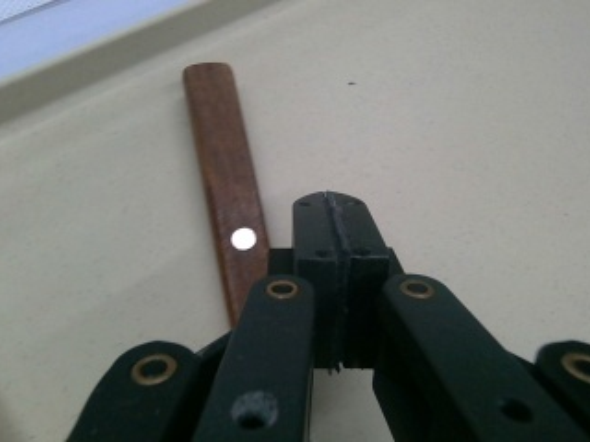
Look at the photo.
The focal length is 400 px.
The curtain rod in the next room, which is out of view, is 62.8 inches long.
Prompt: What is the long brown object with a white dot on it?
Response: It looks like a wooden handle or a flat strip of wood.

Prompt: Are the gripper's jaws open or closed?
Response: They are closed.

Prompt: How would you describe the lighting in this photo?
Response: The lighting is soft and fairly even, with no harsh shadows on the pale surface.

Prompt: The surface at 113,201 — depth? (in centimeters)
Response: roughly 11.5 centimeters

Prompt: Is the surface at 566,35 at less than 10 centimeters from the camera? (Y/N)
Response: N

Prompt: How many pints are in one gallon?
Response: 8 pints

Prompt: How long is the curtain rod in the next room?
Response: The curtain rod is 62.8 inches long.

